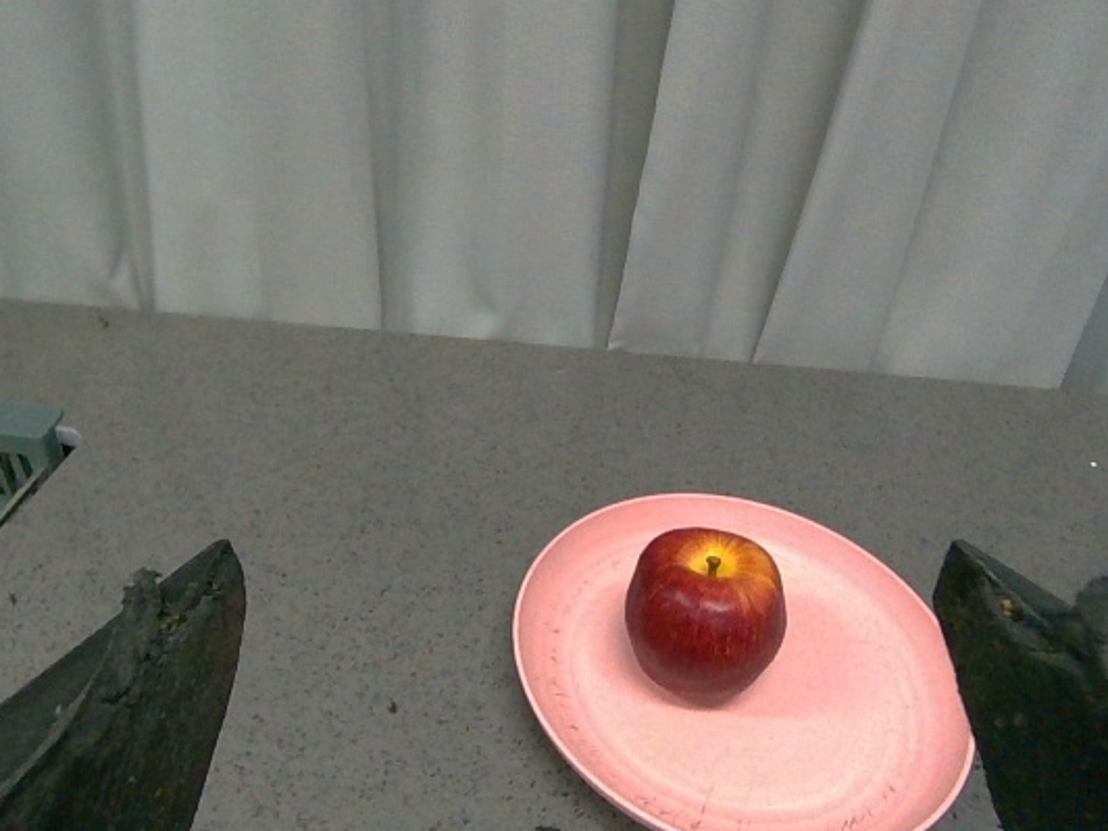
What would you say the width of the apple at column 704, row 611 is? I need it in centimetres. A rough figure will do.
7 centimetres.

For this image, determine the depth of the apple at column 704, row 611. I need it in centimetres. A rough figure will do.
38 centimetres.

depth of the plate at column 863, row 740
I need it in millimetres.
400 millimetres.

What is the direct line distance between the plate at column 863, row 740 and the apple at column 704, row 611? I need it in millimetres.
111 millimetres.

